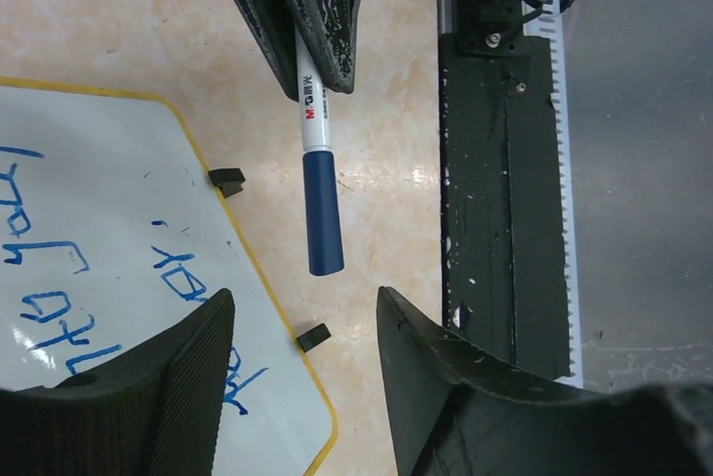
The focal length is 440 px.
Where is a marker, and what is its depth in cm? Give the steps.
Position in the image: (320, 175)
Endpoints: (310, 56), (327, 275)
Apparent span = √((327 − 310)² + (275 − 56)²) = 220 px
Real span ≈ 7.4 cm
Depth = focal length × real span ÷ apparent span = 440 × 7.4 ÷ 220 = 14.8 cm
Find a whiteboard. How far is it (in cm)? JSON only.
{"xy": [53, 209], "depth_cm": 23.2}
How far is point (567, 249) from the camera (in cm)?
40.9
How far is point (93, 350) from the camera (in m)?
0.215
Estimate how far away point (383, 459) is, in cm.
36.3
